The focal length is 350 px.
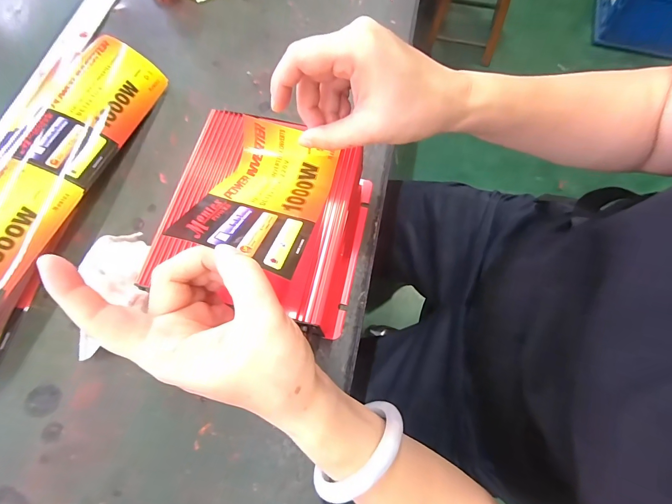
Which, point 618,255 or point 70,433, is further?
point 70,433

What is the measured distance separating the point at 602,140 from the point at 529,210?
18.1cm

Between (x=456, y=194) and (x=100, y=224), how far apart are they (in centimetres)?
46.6

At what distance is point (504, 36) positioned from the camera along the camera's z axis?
1.343 metres

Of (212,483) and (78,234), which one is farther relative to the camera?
(78,234)

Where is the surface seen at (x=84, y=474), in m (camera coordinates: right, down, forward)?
(-0.199, 0.176, 0.276)

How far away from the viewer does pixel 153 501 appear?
0.268 metres

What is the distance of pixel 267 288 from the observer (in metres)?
0.184

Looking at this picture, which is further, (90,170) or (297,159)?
(90,170)

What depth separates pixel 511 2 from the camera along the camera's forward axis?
130.1cm

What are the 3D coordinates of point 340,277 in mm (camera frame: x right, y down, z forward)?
(4, 24, 326)

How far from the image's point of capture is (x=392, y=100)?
0.753 ft

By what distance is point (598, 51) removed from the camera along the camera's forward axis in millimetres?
1372

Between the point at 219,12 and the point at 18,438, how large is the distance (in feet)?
1.670

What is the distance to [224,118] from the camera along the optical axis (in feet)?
1.018

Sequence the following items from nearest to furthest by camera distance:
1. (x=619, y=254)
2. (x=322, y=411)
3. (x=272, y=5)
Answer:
(x=322, y=411)
(x=619, y=254)
(x=272, y=5)

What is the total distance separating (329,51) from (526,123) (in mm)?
161

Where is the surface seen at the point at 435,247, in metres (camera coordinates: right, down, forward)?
(0.142, -0.007, 0.497)

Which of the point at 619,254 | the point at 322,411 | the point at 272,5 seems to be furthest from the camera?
the point at 272,5

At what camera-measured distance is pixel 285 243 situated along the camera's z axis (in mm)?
224

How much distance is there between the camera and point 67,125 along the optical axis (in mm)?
344

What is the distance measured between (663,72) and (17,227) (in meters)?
0.557

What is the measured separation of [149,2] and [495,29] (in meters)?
1.295
